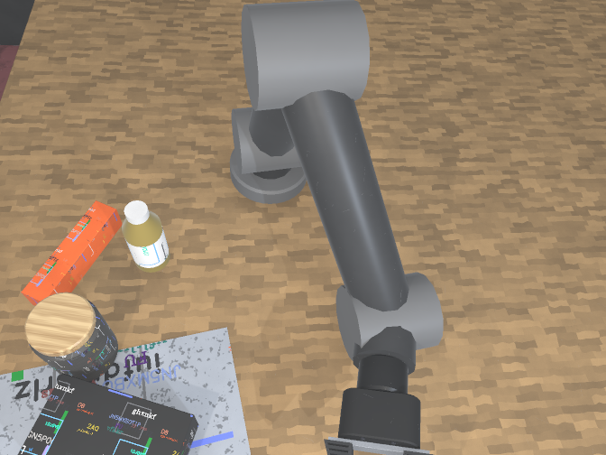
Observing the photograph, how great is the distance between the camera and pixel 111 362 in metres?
0.636

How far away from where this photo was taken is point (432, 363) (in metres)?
0.695

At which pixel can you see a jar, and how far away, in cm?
(71, 336), 54.3 cm

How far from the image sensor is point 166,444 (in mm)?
542

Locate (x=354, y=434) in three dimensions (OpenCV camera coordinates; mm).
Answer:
(58, 231, 534)

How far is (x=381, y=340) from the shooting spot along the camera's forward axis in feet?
1.932

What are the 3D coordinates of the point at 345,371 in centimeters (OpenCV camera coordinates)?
(6.1, 20.3, 67.6)

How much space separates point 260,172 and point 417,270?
11.94 inches

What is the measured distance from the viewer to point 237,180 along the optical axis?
2.612ft

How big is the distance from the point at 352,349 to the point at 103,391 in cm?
31.3

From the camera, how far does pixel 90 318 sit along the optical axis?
0.557m

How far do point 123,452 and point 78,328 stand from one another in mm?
149

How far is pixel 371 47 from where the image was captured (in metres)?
1.068

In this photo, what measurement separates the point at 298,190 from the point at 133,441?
0.452 m

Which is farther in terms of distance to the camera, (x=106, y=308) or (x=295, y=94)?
(x=106, y=308)

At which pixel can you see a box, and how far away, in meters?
(75, 254), 0.681 meters

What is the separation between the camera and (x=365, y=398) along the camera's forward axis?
1.830 ft

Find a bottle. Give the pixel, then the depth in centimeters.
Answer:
(145, 237), 64.9 centimeters

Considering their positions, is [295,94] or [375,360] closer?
[295,94]

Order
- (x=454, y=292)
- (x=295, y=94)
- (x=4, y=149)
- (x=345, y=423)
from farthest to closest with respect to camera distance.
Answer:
(x=4, y=149) → (x=454, y=292) → (x=345, y=423) → (x=295, y=94)
